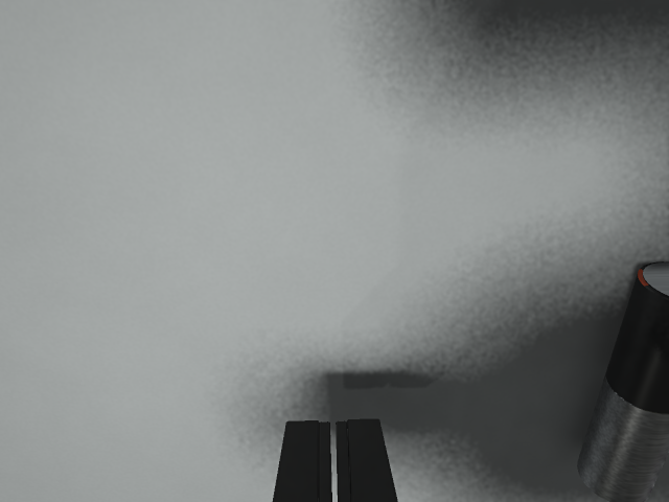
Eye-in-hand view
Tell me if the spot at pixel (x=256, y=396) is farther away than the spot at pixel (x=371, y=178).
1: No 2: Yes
2

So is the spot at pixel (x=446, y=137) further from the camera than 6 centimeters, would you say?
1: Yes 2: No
1

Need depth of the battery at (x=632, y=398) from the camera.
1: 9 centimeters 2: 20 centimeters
1

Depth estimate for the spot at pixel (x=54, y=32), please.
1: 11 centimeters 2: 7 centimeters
2

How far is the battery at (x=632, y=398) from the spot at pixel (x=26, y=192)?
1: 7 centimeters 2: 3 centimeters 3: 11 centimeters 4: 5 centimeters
3

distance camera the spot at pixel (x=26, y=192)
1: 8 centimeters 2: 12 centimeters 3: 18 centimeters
1

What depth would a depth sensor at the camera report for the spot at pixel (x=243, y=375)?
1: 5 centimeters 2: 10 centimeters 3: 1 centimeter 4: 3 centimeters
2

